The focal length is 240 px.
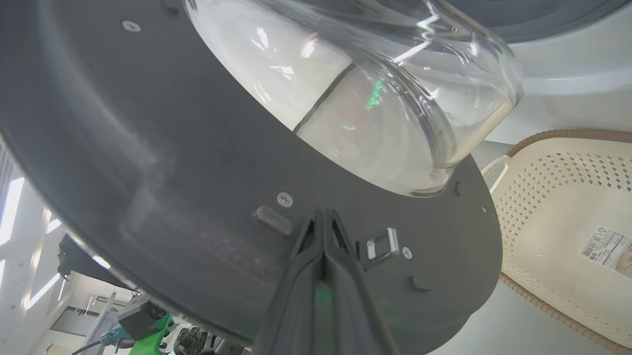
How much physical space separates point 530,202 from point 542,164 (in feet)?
0.217

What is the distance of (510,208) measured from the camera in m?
0.386

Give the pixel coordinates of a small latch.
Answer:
(379,244)

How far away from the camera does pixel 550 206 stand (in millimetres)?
393

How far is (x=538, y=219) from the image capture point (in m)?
0.399

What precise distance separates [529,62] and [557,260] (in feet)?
1.086

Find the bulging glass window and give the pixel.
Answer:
[375,124]

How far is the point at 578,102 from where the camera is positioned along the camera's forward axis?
0.277 meters

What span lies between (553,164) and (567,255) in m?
0.156

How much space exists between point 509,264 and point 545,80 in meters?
0.270

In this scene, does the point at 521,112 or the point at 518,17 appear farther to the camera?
the point at 521,112

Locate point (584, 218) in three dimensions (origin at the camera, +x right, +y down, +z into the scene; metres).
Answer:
(0.448, 0.071, 0.377)

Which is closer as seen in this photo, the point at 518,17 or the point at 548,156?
the point at 518,17

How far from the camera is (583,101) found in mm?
270

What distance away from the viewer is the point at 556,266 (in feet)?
1.250

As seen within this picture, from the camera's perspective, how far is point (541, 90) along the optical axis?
0.992 ft

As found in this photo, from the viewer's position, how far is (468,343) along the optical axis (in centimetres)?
44.1

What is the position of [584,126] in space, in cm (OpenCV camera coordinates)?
(36.3, -6.5, 30.5)
